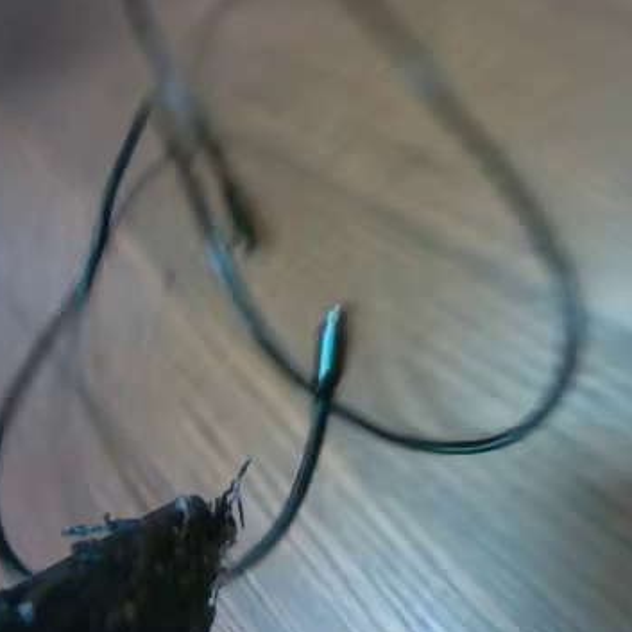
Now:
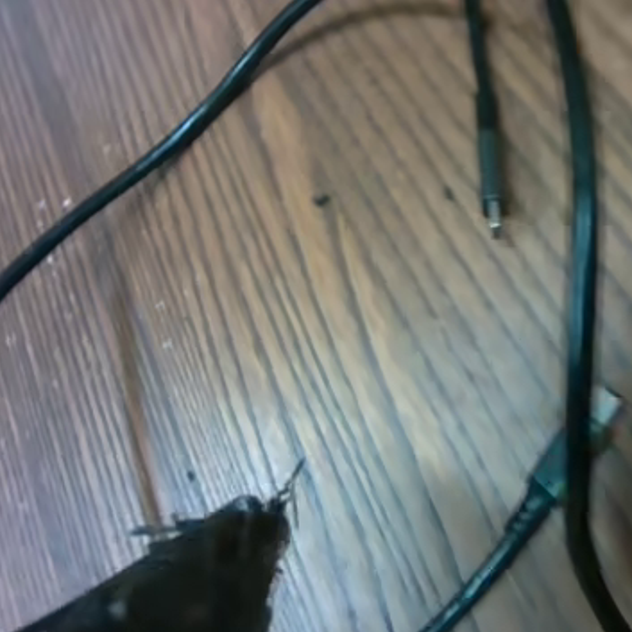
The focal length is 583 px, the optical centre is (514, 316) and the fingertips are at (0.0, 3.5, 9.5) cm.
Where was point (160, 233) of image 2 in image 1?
[93, 341]
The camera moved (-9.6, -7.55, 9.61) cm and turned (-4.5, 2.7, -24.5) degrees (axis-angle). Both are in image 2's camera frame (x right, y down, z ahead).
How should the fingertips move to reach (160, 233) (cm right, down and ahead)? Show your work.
In image 1: (93, 341)
Lens distortion: small
With the camera's turn undone = (93, 341) rotated by (4.5, -2.7, 24.5) degrees = (84, 105)
Parallax in y = 105 − 233 = -128 px
Pixels from centre = 105 − 316 = -211 px
Depth = (focal length × move down − pixels from centre × move ahead) ÷ parallax = (583 × (-7.55) − (-211) × 9.61) ÷ (-128) = (-4401.65 − (-2027.71)) ÷ (-128) = -2373.94 ÷ (-128) = 18.5 cm
Right of the camera ≈ -11.4 cm
Down from the camera ≈ -2.6 cm
Offset = (right, down, depth) − fingertips = (-11.4, -2.6, 18.5) − (0.0, 3.5, 9.5) = (-11.4, -6.1, 9.0) cm
Between the fingers? no
